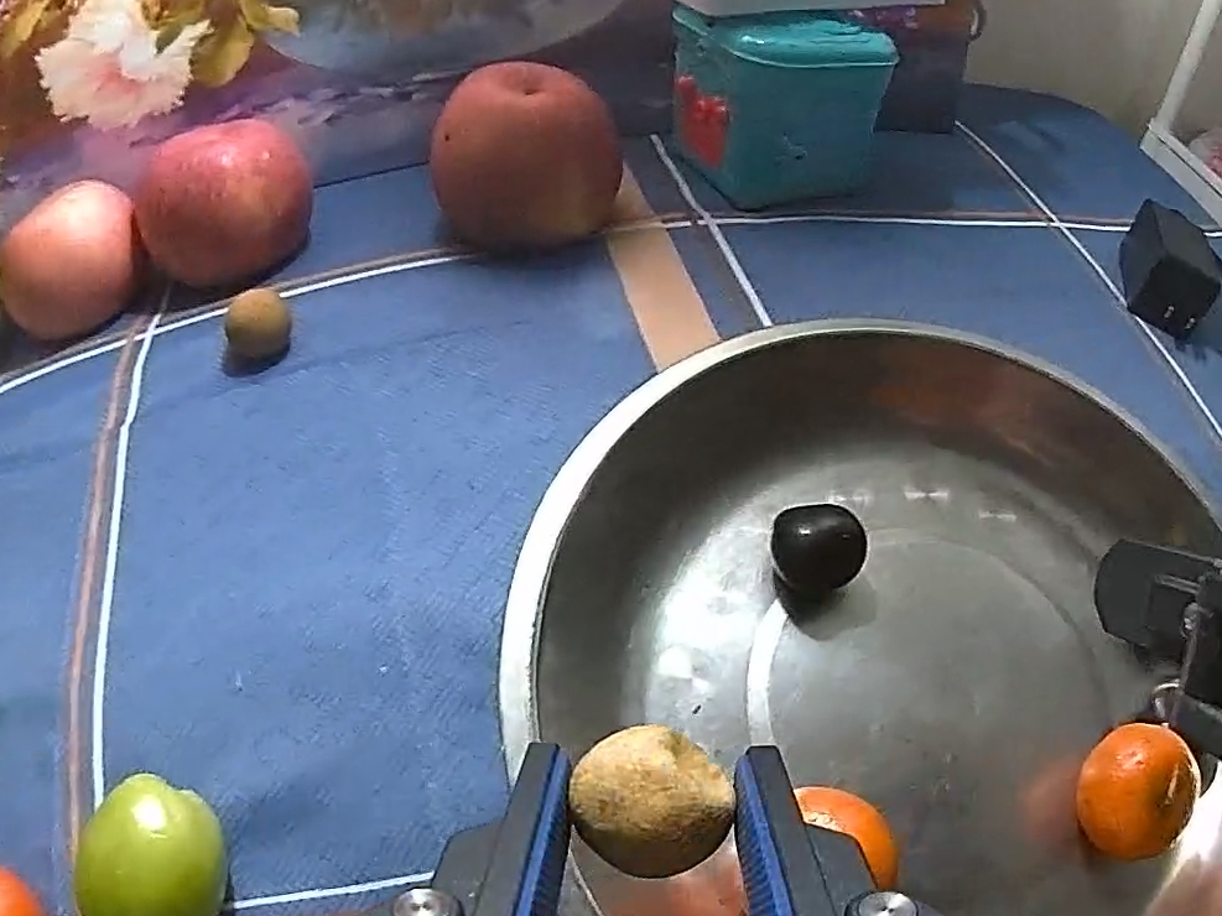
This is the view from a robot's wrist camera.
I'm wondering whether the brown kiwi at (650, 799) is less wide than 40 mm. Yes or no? yes
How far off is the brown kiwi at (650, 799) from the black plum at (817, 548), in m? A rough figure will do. Straight line: 0.10 m.
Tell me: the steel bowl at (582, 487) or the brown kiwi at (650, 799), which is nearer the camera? The brown kiwi, by the look of it.
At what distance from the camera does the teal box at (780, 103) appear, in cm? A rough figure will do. 26 cm from the camera.
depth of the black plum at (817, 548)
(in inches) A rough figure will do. 8 in, roughly.
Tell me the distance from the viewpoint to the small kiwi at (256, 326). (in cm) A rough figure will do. Roughly 23 cm.
